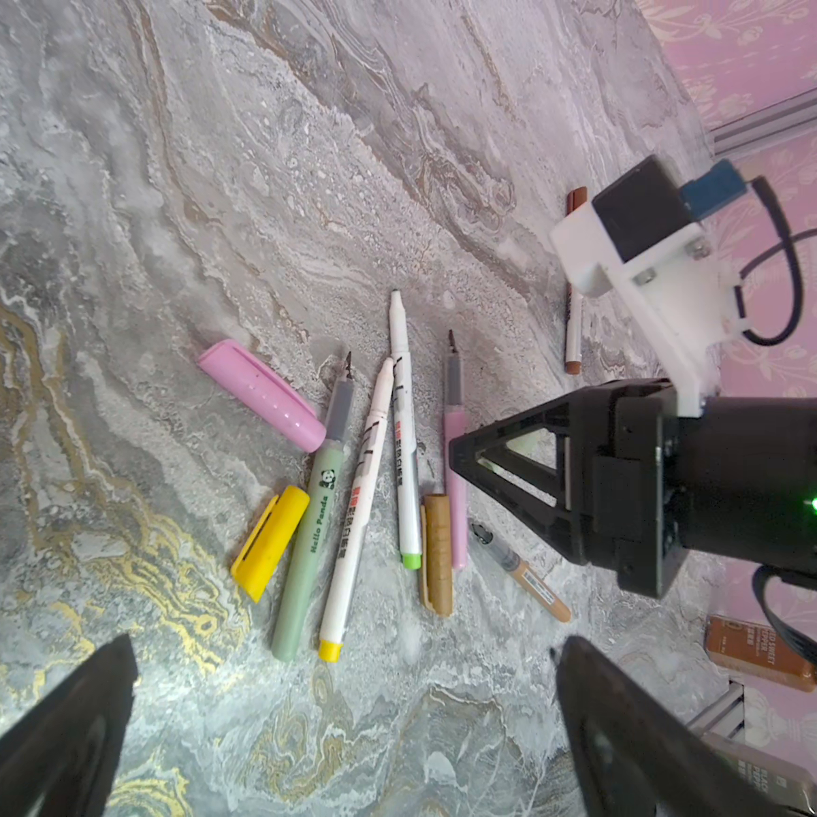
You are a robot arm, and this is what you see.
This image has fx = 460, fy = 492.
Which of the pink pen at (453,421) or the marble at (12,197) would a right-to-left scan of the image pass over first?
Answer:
the pink pen
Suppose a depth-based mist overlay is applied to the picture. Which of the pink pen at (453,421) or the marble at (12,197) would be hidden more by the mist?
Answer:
the pink pen
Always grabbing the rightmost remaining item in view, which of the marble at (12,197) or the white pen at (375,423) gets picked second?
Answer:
the marble
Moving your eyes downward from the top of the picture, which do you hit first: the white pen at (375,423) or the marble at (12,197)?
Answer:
the marble
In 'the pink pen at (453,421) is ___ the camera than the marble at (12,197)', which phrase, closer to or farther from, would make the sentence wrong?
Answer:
closer to
